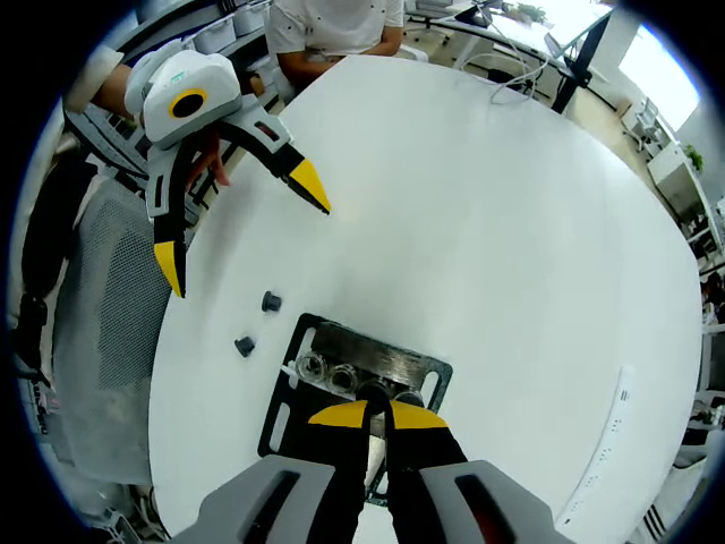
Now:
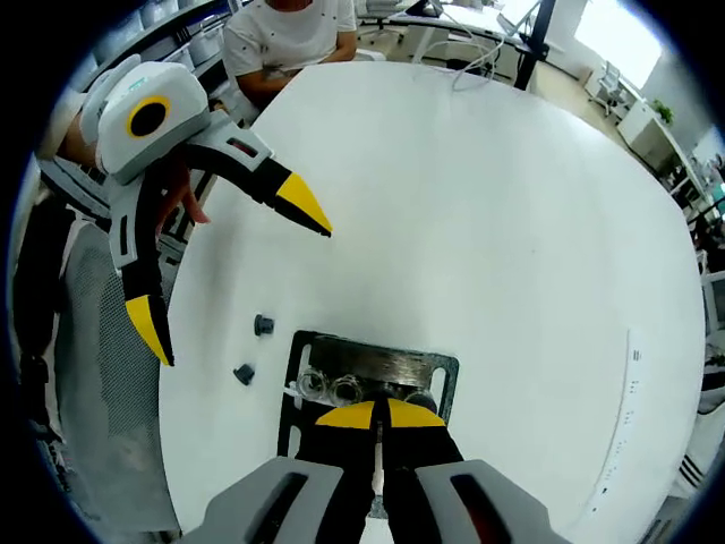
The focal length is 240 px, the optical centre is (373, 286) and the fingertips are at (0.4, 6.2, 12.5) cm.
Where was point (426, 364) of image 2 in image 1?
[421, 366]
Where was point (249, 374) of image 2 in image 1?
[250, 347]
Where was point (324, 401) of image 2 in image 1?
[319, 385]
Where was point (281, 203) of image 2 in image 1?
[293, 182]
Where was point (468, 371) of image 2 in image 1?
[461, 378]
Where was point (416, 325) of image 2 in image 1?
[417, 327]
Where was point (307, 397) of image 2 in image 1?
[303, 378]
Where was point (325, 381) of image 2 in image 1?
[324, 366]
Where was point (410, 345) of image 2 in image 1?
[409, 345]
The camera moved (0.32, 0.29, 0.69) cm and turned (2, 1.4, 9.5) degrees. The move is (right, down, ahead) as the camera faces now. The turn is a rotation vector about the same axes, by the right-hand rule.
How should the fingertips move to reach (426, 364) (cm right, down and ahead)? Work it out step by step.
In image 1: (421, 366)
Lens distortion: small
Corrected for the turn = (421, 366) rotated by (-2, -1.4, -9.5) degrees = (429, 366)
Disparity in x = 429 - 426 = 3 px, too small to triangulate
Depth by eye ~ 14.4 cm
Right of the camera ~ 3.4 cm
Down from the camera ~ 4.9 cm
From the fingertips = (right, down, depth) - fingertips = (3.4, 4.9, 14.4) - (0.4, 6.2, 12.5) = (3.0, -1.3, 1.9) cm
Is that point where the fingertips would close? no
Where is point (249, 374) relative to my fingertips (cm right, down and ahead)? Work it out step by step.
In image 1: (250, 347)
Lens distortion: too large to triangulate
Depth by eye ~ 18.2 cm
Right of the camera ~ -10.9 cm
Down from the camera ~ 7.7 cm
From the fingertips = (right, down, depth) - fingertips = (-10.9, 7.7, 18.2) - (0.4, 6.2, 12.5) = (-11.3, 1.5, 5.7) cm
Is that point where the fingertips would close? no
